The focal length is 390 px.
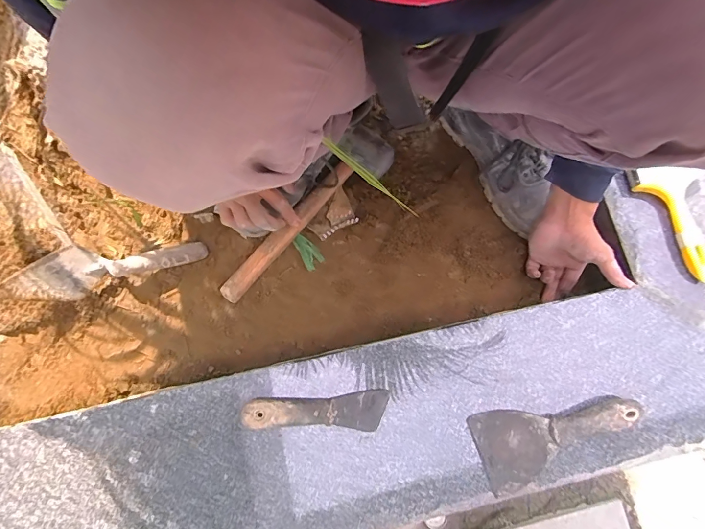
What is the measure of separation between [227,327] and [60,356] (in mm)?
248

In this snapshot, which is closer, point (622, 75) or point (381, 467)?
point (622, 75)

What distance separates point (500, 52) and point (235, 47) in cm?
22.7

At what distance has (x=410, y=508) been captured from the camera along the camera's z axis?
1.486ft

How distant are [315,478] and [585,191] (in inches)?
18.93

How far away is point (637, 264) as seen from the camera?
514mm

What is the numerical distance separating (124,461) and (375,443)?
300 mm

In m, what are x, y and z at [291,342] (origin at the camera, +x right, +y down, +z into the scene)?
(-0.092, 0.118, 0.578)

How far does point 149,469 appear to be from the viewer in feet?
1.51

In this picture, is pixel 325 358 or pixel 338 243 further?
pixel 338 243

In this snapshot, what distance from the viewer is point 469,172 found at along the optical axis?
62.8cm

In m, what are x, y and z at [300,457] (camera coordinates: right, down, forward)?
(-0.062, 0.232, 0.463)

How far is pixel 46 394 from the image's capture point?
56.7 cm

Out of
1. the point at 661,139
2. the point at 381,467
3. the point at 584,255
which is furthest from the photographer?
the point at 584,255

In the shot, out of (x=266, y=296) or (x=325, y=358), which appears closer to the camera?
(x=325, y=358)

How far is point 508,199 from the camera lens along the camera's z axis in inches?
22.74

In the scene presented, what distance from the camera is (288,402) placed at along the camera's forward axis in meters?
0.46

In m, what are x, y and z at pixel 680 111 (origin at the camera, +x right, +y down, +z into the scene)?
(0.176, -0.082, 0.205)

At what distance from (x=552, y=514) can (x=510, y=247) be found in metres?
1.25

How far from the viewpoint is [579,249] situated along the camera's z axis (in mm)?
509

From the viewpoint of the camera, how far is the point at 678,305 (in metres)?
0.51

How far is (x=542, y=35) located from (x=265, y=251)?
426mm

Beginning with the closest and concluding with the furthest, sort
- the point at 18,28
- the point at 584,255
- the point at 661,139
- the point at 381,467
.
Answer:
the point at 661,139, the point at 381,467, the point at 584,255, the point at 18,28
